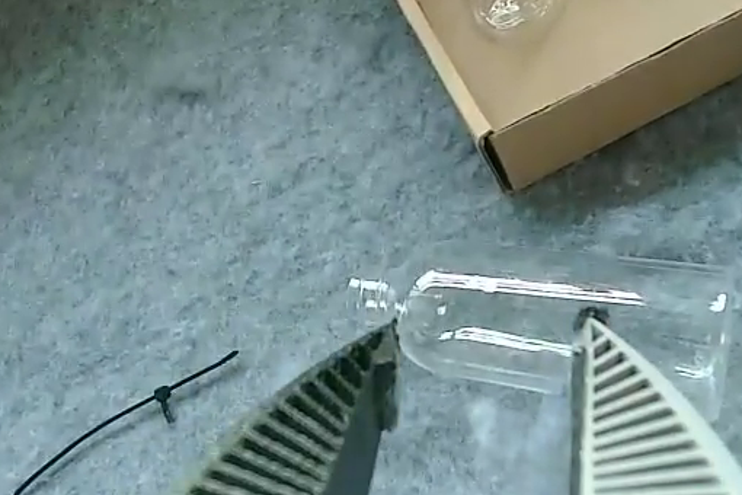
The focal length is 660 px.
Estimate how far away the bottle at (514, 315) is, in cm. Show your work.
Real span ≈ 12.4 cm
Opposite edges: (351, 292), (728, 345)
Apparent span = sqrt((728 - 351)^2 + (345 - 292)^2) = 381 px
Distance = focal length * real span / apparent span = 660 * 12.4 / 381 = 21.5 cm
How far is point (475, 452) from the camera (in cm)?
20.7
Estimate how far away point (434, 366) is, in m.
0.220
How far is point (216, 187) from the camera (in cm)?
27.8
